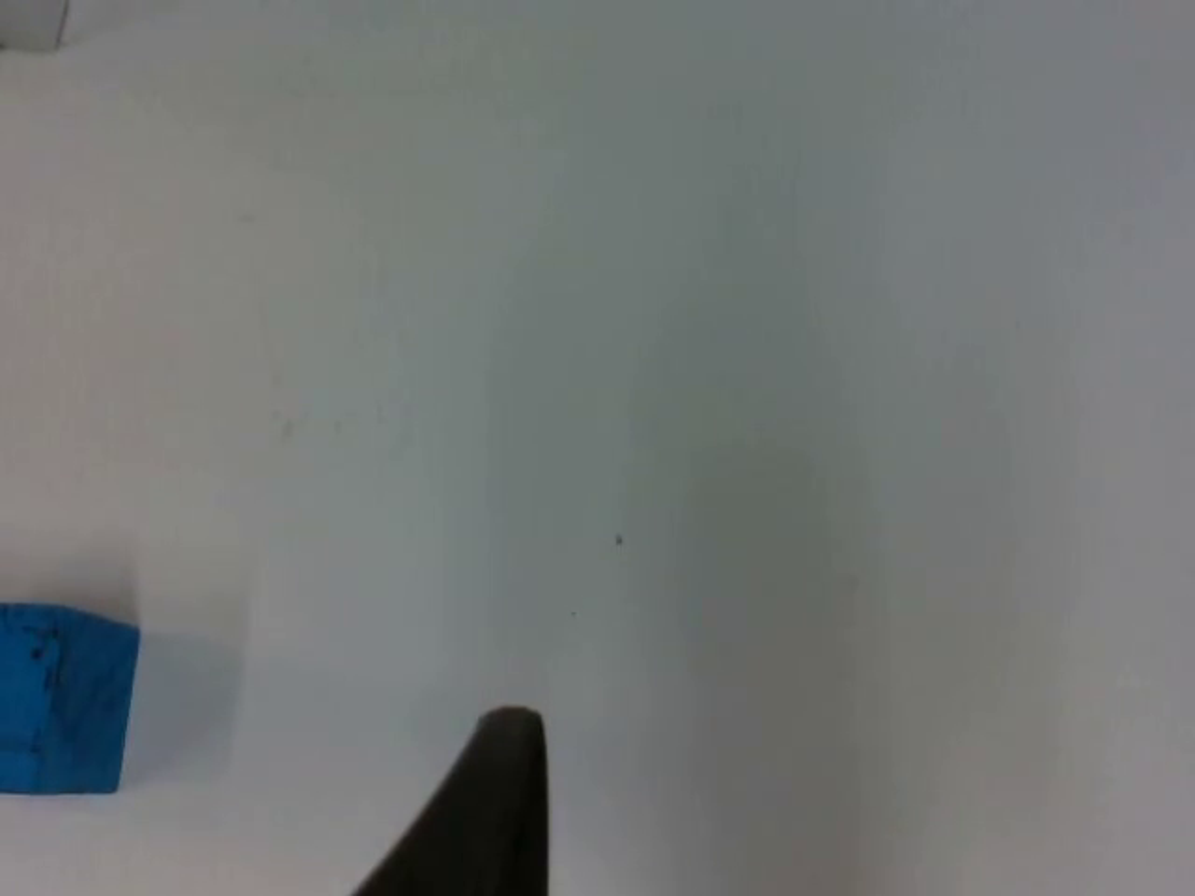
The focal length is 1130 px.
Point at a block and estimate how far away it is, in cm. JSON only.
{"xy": [68, 699], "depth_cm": 31.1}
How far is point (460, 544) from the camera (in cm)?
35.9
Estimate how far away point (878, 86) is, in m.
0.400
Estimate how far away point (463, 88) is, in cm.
40.3
